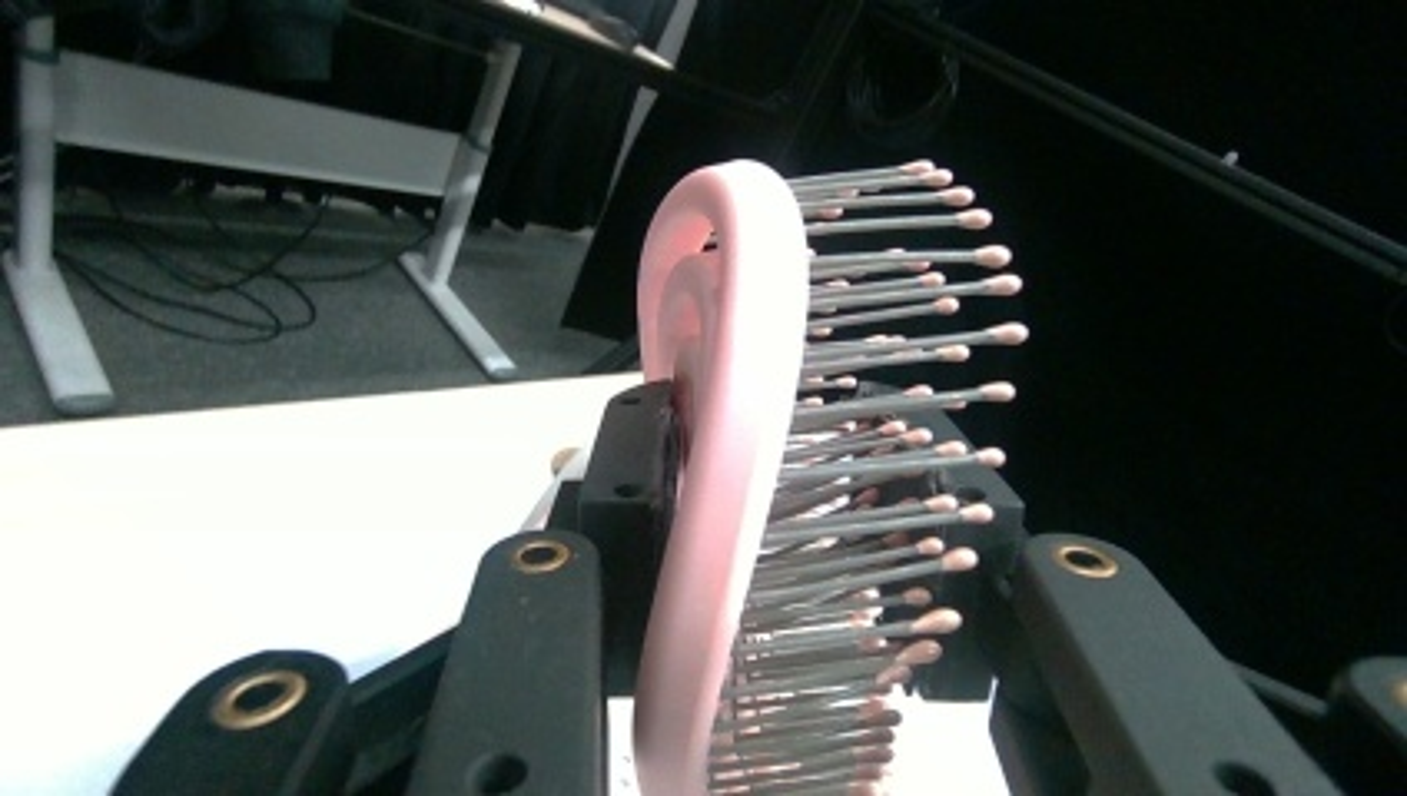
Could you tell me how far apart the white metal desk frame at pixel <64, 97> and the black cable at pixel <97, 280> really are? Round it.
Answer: 31cm.
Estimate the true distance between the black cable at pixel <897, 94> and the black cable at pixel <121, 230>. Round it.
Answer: 155cm.
